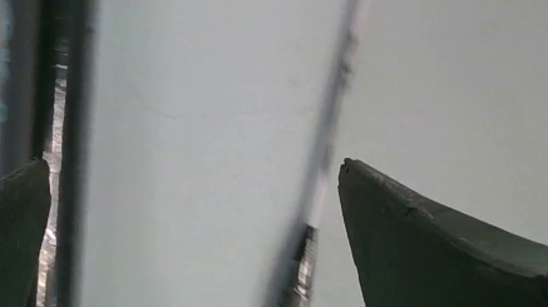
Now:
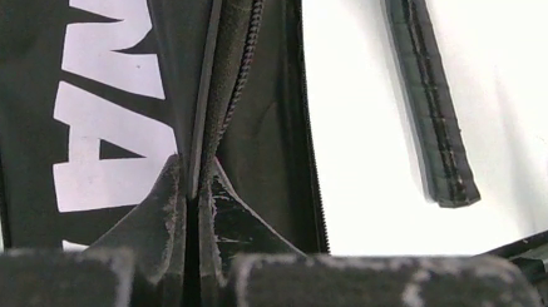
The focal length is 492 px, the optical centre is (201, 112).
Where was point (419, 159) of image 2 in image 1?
out of view
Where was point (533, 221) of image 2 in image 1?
out of view
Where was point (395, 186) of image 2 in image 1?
out of view
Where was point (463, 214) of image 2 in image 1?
out of view
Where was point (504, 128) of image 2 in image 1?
out of view
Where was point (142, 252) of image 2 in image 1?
on the gripper
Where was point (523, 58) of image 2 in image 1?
out of view
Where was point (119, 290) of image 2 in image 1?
on the gripper
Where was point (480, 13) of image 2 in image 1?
out of view
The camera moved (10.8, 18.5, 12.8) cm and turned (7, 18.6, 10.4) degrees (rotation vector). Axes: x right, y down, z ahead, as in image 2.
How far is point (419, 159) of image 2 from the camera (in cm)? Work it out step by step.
In image 1: out of view, so can't triangulate
Depth by eye ≈ 37.6 cm
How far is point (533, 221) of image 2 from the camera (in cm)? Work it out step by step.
In image 1: out of view, so can't triangulate
Depth by eye ≈ 41.5 cm
